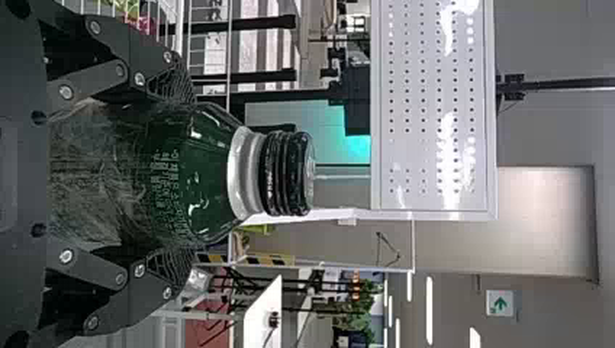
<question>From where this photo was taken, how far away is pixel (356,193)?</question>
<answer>Pixel (356,193) sits 214 cm from the camera.</answer>
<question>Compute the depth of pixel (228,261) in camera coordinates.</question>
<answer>In this image, the depth of pixel (228,261) is roughly 185 cm.</answer>
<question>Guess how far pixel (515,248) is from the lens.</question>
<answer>The scene depth at pixel (515,248) is 197 cm.</answer>
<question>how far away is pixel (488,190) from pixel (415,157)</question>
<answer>The 3D distance between pixel (415,157) and pixel (488,190) comes to 12 cm.</answer>
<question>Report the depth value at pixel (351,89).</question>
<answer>The camera is separated from pixel (351,89) by 144 cm.</answer>
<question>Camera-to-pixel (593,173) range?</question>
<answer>The distance between the camera and pixel (593,173) comes out to 196 cm.</answer>
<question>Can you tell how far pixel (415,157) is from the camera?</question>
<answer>The camera is separated from pixel (415,157) by 50 cm.</answer>
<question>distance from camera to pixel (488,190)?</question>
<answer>Pixel (488,190) has a depth from the camera of 48 cm.</answer>
